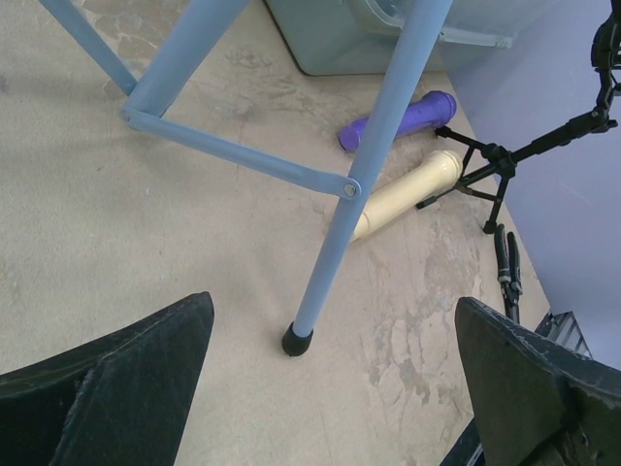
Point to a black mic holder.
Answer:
(500, 165)

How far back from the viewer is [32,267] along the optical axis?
228 mm

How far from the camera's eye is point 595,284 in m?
0.651

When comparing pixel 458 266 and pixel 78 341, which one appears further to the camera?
pixel 458 266

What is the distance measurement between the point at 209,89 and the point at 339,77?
0.182 metres

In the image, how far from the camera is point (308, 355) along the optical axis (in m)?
0.318

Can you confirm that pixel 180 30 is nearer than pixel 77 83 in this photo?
Yes

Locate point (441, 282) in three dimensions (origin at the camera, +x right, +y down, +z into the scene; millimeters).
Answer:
(150, 56, 469)

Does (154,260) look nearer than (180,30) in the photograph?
No

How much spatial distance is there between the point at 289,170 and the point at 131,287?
0.123 metres

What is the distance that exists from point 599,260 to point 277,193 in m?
0.582

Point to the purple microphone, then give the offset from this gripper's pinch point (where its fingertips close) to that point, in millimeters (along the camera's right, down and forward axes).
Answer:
(427, 112), offset (139, -176, 364)

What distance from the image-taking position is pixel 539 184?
0.678 m

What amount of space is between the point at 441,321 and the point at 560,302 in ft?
1.287

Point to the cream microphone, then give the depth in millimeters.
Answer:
[403, 194], 422 millimeters

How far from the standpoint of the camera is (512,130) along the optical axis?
0.690m

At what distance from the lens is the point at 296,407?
29.6 cm

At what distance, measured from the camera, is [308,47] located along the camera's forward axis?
1.322 ft

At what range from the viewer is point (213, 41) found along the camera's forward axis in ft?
0.678

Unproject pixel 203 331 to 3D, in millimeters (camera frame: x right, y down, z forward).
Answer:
(-35, 33, 142)
